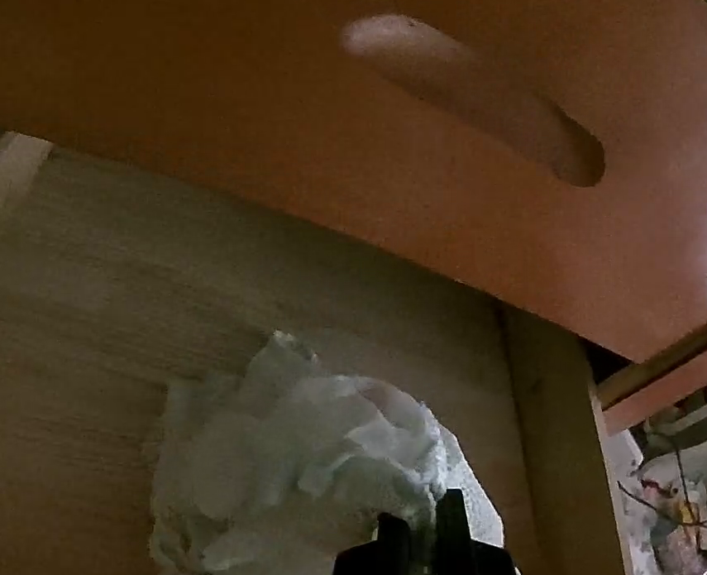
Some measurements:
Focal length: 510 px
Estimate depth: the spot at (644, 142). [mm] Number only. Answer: 142
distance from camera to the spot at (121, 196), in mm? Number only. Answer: 258
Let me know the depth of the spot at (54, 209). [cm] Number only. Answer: 23.3
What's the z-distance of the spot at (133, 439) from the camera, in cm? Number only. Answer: 19.1
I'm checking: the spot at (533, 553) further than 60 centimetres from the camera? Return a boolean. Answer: false
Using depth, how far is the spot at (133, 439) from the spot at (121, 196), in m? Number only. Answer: 0.136
